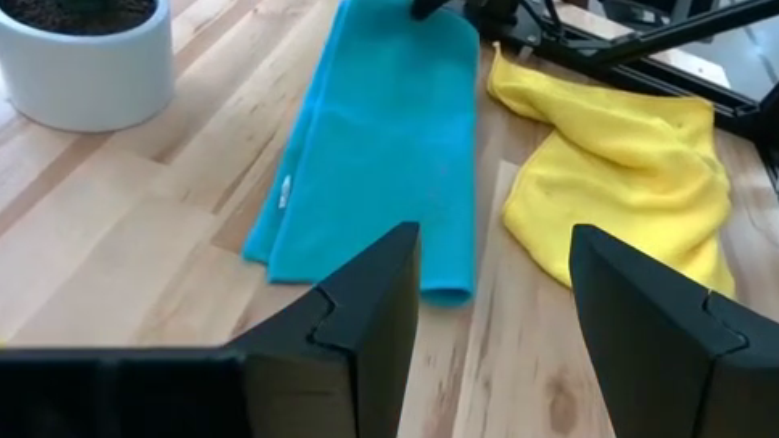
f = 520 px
What distance along the pointing axis separates the jaws from the teal cloth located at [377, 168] in cm?

26.2

Range to the yellow towel located at [623, 173] in cm?

48.7

